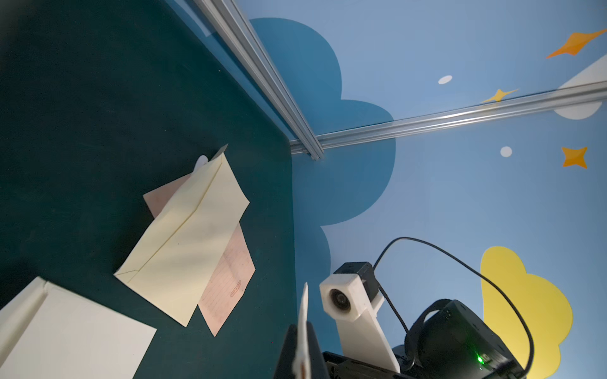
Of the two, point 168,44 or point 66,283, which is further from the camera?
point 168,44

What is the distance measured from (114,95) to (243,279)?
0.294m

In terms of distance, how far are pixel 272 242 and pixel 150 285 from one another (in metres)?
0.298

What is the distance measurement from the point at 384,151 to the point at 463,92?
0.691 ft

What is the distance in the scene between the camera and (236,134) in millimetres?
391

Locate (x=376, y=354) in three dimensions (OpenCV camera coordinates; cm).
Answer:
(6.1, 11.1, 16.8)

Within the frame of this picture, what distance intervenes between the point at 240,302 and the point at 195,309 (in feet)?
0.339

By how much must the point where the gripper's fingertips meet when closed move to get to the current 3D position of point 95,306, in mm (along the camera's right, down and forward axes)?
(-170, 28, 80)

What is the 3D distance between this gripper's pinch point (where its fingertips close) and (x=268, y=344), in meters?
0.429

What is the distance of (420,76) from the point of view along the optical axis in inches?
17.40

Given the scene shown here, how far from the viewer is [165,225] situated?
0.794 feet

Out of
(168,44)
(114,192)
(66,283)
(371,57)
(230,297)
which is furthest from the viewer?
(371,57)

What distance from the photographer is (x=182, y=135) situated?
0.274m

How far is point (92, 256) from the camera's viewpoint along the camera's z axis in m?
0.177

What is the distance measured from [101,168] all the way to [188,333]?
0.199m

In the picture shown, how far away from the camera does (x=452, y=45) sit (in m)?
0.372

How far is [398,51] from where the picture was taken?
0.381 meters

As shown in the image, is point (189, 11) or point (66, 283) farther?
point (189, 11)

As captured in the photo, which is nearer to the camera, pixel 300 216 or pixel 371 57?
pixel 371 57

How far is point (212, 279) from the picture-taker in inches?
12.15

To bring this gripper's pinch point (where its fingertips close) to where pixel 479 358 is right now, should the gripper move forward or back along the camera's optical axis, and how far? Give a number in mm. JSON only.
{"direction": "forward", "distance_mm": 83}

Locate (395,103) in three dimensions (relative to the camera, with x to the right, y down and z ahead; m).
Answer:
(0.237, -0.237, 0.526)

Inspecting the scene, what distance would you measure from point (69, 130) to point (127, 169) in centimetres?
4.8

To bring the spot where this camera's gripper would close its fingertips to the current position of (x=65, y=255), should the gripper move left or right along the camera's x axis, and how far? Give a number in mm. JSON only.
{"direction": "left", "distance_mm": 179}

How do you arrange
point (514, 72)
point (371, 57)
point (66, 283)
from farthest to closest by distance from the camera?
1. point (514, 72)
2. point (371, 57)
3. point (66, 283)

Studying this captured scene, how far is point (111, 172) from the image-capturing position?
19.4 cm

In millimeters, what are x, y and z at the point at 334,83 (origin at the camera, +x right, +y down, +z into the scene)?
(74, -243, 452)
